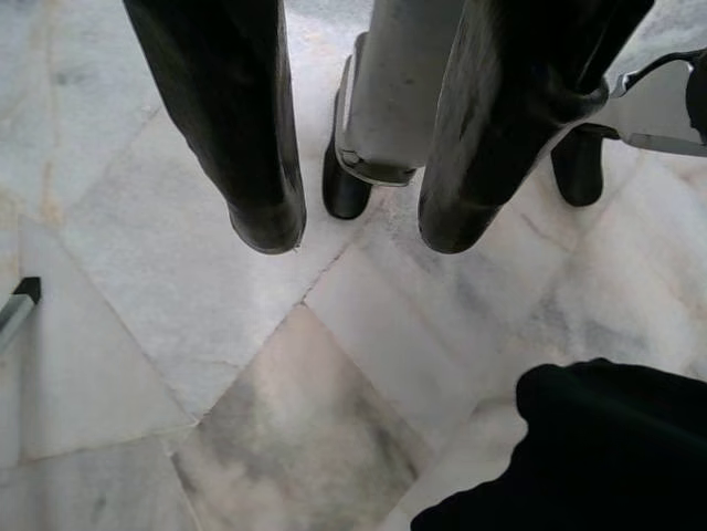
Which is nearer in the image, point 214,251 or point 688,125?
point 688,125

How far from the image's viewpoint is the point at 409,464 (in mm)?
657

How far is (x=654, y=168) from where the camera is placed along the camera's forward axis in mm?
670

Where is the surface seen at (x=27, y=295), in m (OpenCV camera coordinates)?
(-0.426, 0.031, 0.570)

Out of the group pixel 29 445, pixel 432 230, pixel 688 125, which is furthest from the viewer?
pixel 29 445

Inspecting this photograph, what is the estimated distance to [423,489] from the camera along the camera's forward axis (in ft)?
2.168

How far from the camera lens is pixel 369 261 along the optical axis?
63.6cm

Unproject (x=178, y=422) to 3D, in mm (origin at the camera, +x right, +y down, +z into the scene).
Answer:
(-248, 212, 621)

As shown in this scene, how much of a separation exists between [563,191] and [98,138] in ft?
2.196

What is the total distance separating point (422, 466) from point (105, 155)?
0.637 m

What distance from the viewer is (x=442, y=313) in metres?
0.649

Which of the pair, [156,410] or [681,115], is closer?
[681,115]

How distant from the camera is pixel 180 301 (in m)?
0.616

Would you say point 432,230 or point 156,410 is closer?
point 432,230

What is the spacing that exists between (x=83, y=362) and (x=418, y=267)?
489 millimetres

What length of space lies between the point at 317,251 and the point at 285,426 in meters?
0.258

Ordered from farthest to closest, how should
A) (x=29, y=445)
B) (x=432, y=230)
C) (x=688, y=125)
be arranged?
(x=29, y=445), (x=688, y=125), (x=432, y=230)

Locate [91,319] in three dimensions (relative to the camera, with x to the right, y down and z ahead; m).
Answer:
(-0.363, 0.065, 0.606)

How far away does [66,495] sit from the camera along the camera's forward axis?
0.607 metres

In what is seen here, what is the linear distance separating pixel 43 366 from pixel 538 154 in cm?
71.6

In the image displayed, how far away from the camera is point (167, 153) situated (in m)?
0.607

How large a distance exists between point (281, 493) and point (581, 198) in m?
0.624

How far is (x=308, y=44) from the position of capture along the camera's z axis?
2.004 ft
